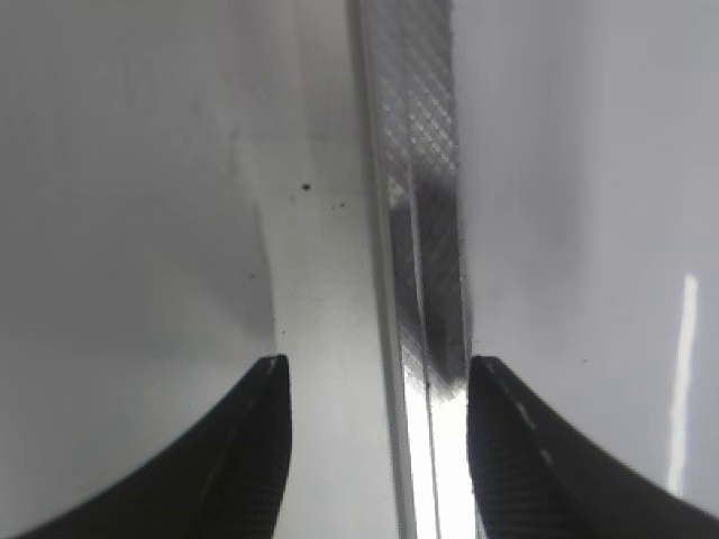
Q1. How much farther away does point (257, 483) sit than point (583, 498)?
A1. Estimated 2.3 cm.

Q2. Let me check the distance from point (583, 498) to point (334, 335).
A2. Around 7.4 cm.

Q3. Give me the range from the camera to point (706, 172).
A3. Its depth is about 13.3 cm.

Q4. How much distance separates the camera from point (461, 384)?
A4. About 13.9 cm.

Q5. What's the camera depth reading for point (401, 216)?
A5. Looks like 12.8 cm.

